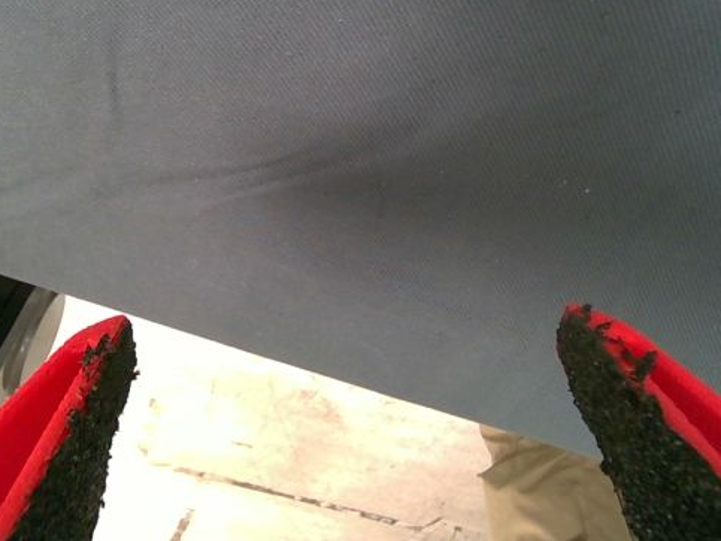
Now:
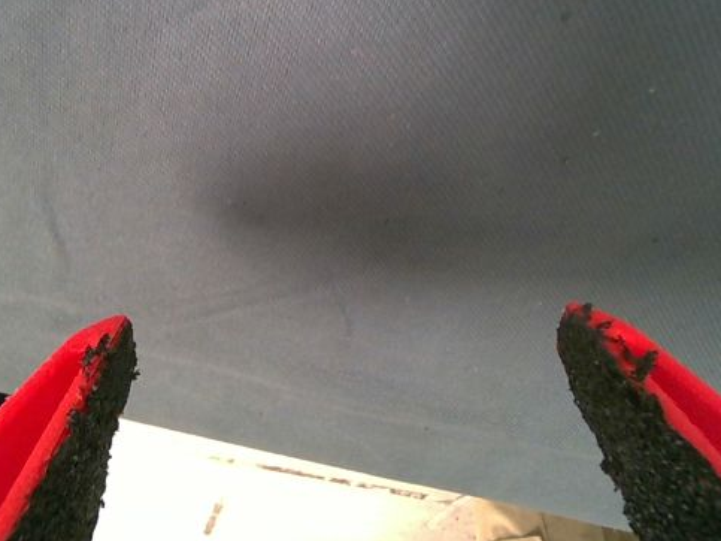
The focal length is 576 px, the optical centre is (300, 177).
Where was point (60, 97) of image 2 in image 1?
out of view
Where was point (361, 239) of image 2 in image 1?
[407, 102]
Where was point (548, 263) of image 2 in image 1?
[579, 135]
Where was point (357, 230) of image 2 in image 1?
[404, 91]
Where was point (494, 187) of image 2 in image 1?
[538, 45]
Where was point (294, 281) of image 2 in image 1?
[337, 150]
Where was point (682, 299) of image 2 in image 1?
[699, 182]
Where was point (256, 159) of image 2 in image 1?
[320, 5]
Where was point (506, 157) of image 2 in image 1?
[553, 12]
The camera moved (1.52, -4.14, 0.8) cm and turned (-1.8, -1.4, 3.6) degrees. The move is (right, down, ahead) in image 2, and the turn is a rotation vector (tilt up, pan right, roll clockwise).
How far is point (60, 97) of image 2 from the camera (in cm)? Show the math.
Match in image 1: out of view, so can't triangulate
Depth by eye ≈ 12.1 cm
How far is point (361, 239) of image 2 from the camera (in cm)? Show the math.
Match in image 1: (407, 102)
Lens distortion: small
Without the rotation = (407, 102) rotated by (1.8, 1.4, -3.6) degrees = (417, 76)
Shift in y = 76 - 239 = -163 px
Pixels from centre = 76 - 177 = -101 px
Depth = (focal length * move down - pixels from centre * move ahead) / shift = (576 * (-4.14) - (-101) * 0.8) / (-163) = (-2384.64 - (-80.8)) / (-163) = -2303.84 / (-163) = 14.1 cm
